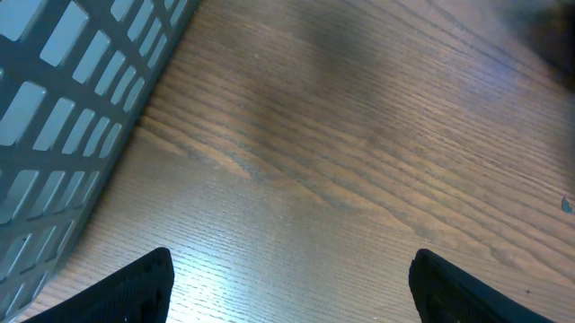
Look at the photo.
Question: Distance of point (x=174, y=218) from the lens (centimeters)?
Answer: 25.1

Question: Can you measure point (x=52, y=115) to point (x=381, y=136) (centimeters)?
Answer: 24.5

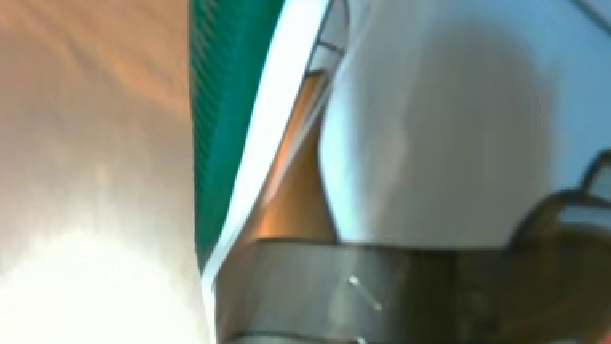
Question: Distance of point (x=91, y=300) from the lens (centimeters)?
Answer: 32.5

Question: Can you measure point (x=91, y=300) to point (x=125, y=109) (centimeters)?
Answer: 12.1

